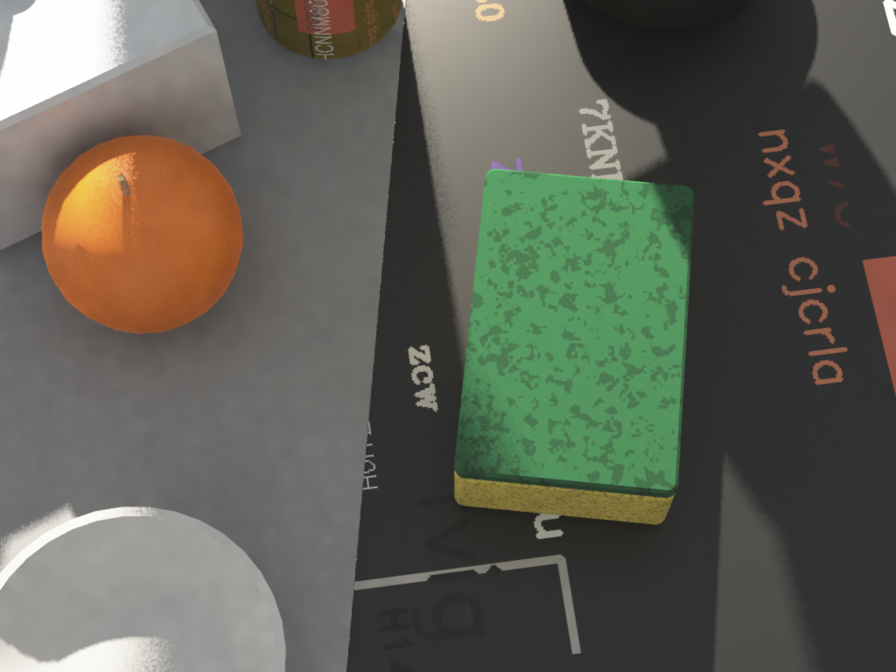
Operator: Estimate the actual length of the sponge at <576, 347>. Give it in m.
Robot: That's around 0.110 meters.
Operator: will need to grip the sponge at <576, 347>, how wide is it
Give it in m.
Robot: Just about 0.068 meters.
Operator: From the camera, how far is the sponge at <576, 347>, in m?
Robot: Approximately 0.547 meters.
